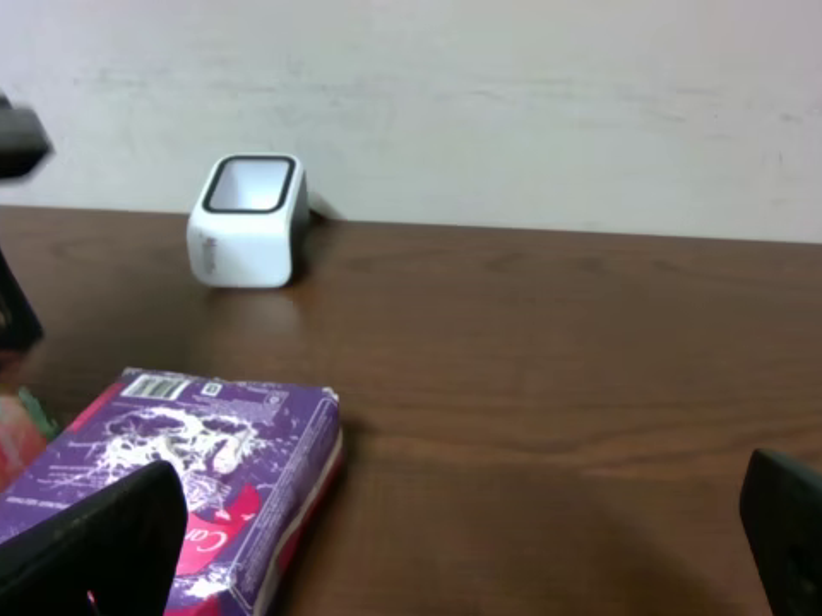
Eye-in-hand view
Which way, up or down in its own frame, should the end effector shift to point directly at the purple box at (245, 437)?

Down.

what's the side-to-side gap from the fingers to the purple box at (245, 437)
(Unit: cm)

9.5 centimeters to the left.

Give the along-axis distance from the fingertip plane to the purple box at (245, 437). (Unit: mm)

Around 132 millimeters.

